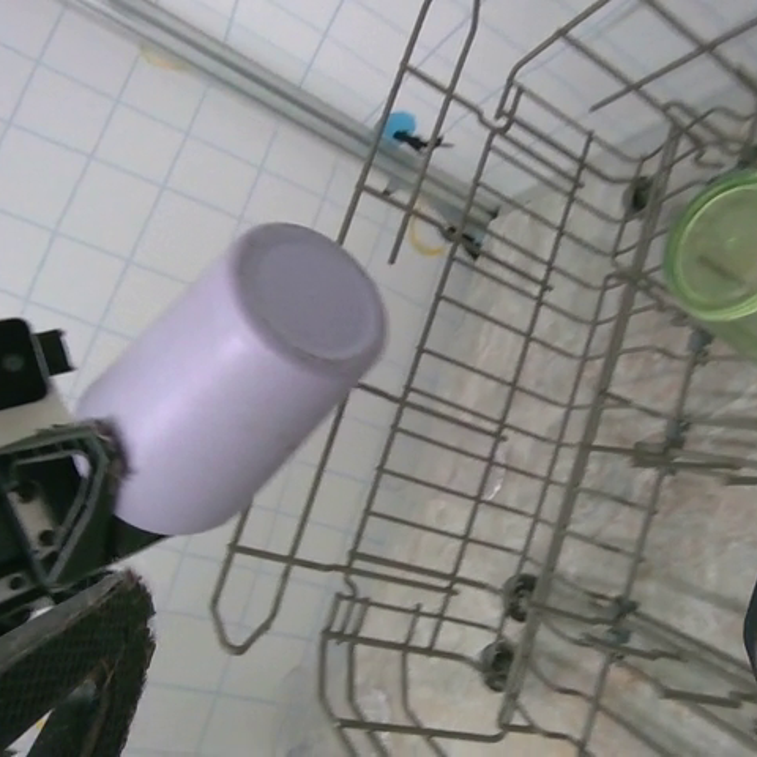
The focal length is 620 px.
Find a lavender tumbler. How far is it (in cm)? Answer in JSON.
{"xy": [264, 346], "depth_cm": 18.4}
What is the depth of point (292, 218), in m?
0.749
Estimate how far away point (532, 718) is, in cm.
43.1
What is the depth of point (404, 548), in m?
0.687
